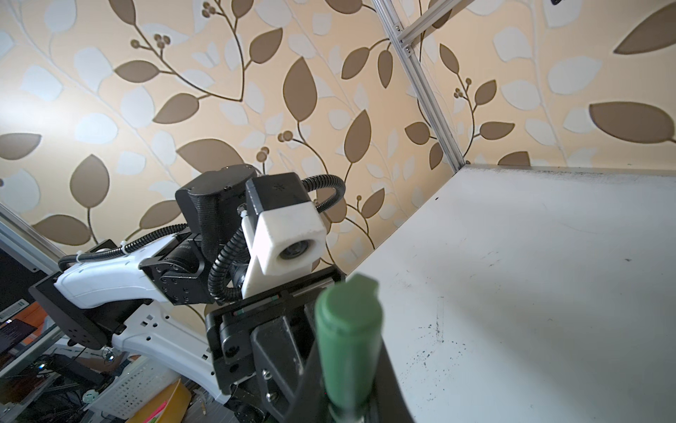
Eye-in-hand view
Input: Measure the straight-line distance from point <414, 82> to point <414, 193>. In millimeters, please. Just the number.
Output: 338
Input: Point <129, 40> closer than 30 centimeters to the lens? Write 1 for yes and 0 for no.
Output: 0
